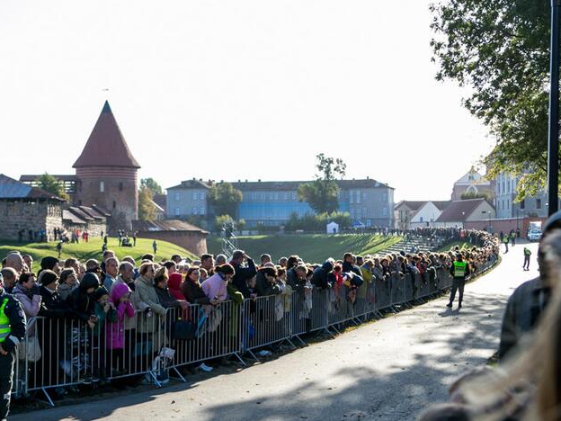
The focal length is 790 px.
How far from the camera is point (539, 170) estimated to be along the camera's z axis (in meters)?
35.6

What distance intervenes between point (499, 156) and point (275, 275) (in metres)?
19.7

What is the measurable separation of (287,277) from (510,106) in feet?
54.6

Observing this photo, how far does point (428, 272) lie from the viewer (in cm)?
3197

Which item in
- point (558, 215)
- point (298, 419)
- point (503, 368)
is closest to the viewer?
point (503, 368)

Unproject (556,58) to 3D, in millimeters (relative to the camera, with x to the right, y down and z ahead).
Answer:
(4163, -2295, 11928)

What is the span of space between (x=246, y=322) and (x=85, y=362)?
443 centimetres

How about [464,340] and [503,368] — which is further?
[464,340]

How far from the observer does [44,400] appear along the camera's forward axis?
11255 millimetres

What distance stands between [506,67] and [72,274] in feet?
71.6

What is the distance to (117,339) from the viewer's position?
12429 mm

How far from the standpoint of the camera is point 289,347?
57.1ft

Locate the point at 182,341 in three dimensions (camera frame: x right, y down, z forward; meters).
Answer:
(-1.72, 2.31, 13.89)

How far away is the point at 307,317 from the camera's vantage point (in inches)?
734

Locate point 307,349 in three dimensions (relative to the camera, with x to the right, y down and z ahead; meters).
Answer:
(0.58, 3.02, 17.13)

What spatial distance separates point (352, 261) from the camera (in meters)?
22.6

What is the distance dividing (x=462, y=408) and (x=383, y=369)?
1213cm

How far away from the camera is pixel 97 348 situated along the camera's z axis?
12.2 metres

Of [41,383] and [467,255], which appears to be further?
[467,255]

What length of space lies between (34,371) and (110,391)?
146cm

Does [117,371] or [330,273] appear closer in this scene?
[117,371]

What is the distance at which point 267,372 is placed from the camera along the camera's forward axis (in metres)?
14.0

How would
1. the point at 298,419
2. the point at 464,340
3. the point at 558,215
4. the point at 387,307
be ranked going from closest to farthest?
the point at 558,215, the point at 298,419, the point at 464,340, the point at 387,307
